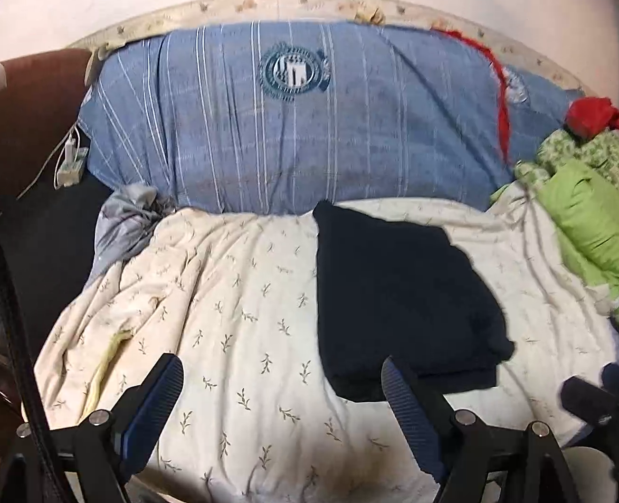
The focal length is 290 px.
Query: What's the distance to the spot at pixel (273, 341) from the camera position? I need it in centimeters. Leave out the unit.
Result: 34.2
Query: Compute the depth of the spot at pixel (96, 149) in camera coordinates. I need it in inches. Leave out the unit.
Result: 21.9
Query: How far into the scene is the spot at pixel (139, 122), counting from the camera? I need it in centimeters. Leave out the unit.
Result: 55.0
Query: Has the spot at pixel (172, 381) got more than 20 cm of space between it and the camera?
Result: No.
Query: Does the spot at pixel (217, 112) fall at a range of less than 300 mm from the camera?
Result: No.
